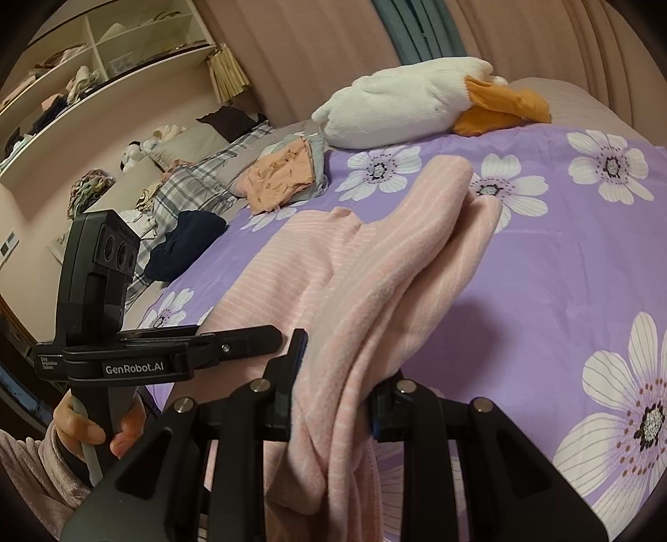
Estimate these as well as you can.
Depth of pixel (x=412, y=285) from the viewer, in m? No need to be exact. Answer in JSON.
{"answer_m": 0.09}
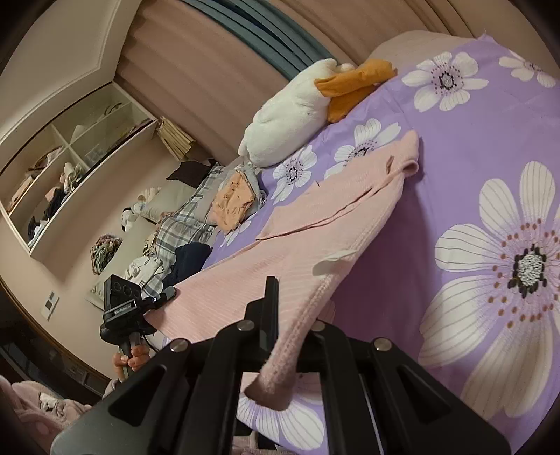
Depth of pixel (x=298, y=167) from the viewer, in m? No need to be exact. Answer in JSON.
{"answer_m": 0.74}
